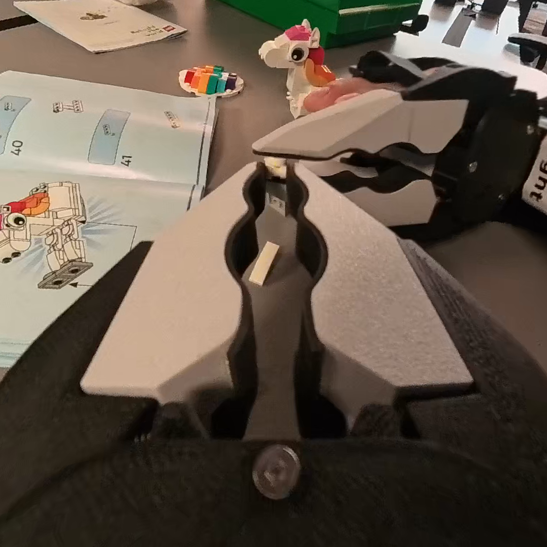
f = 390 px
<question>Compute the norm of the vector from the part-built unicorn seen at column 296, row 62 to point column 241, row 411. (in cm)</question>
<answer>26.4 cm</answer>
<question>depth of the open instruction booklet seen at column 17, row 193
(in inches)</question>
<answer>8.3 in</answer>
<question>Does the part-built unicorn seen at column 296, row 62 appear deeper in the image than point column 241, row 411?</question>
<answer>Yes</answer>
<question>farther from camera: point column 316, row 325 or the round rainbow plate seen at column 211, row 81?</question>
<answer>The round rainbow plate seen at column 211, row 81</answer>
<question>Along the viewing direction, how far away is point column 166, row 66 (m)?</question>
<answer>0.380 m</answer>
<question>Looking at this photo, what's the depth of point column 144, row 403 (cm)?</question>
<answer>6.7 cm</answer>
